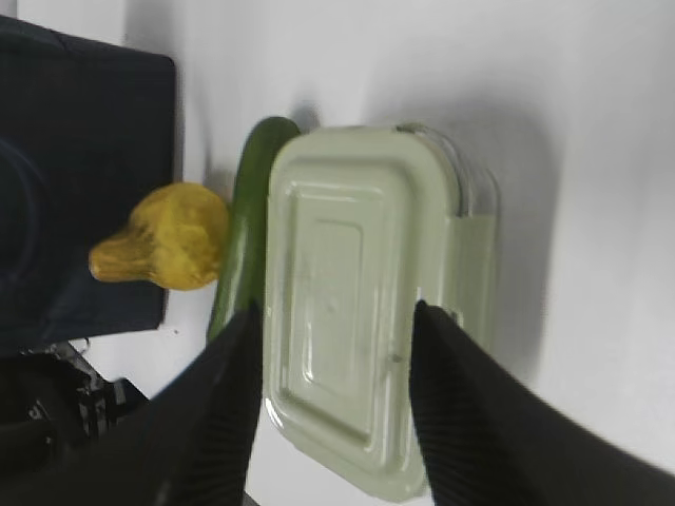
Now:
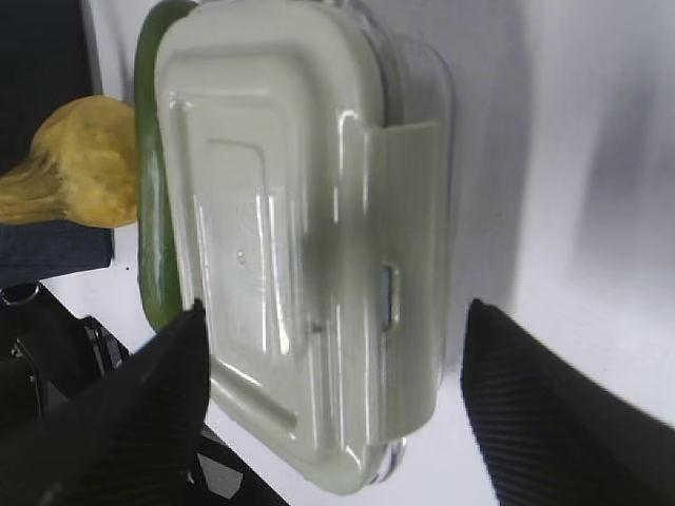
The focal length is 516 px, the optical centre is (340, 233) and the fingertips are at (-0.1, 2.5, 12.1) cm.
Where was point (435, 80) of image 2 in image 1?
[488, 190]
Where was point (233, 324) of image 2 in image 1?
[317, 362]
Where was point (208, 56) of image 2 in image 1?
[326, 161]
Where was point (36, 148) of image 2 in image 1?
[135, 220]
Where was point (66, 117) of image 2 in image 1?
[165, 197]
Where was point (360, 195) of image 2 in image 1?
[439, 262]
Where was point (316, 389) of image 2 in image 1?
[390, 409]
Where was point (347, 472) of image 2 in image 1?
[409, 481]
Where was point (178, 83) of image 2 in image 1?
[297, 178]
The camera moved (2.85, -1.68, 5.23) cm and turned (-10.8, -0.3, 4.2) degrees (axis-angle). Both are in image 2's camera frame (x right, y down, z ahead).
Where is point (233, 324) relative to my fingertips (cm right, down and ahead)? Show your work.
In image 1: (317, 362)
Lens distortion: small
Without the rotation = (317, 362) rotated by (10.8, 0.3, -4.2) degrees = (326, 263)
Shift in x = 326 - 233 = 93 px
Pixels from centre = 326 - 340 = -14 px
Depth = (focal length * move right - pixels from centre * move ahead) / shift = (516 * 2.85 - (-14) * 5.23) / 93 = (1470.6 - (-73.22)) / 93 = 1543.82 / 93 = 16.6 cm
Right of the camera = (x - centre x) * depth / focal length = (233 - 340) * 16.6 / 516 = -3.4 cm
Down from the camera = (y - centre y) * depth / focal length = (324 - 233) * 16.6 / 516 = 2.9 cm
From the fingertips = (right, down, depth) - fingertips = (-3.4, 2.9, 16.6) - (-0.1, 2.5, 12.1) = (-3.3, 0.4, 4.5) cm
Between the fingers? no
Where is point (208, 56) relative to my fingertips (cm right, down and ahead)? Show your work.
In image 1: (326, 161)
Lens distortion: small
Without the rotation = (326, 161) rotated by (10.8, 0.3, -4.2) degrees = (319, 59)
Shift in x = 319 - 208 = 111 px
Pixels from centre = 319 - 340 = -21 px
Depth = (focal length * move right - pixels from centre * move ahead) / shift = (516 * 2.85 - (-21) * 5.23) / 111 = (1470.6 - (-109.83)) / 111 = 1580.43 / 111 = 14.2 cm
Right of the camera = (x - centre x) * depth / focal length = (208 - 340) * 14.2 / 516 = -3.6 cm
Down from the camera = (y - centre y) * depth / focal length = (56 - 233) * 14.2 / 516 = -4.9 cm
From the fingertips = (right, down, depth) - fingertips = (-3.6, -4.9, 14.2) - (-0.1, 2.5, 12.1) = (-3.5, -7.4, 2.1) cm
Between the fingers? no
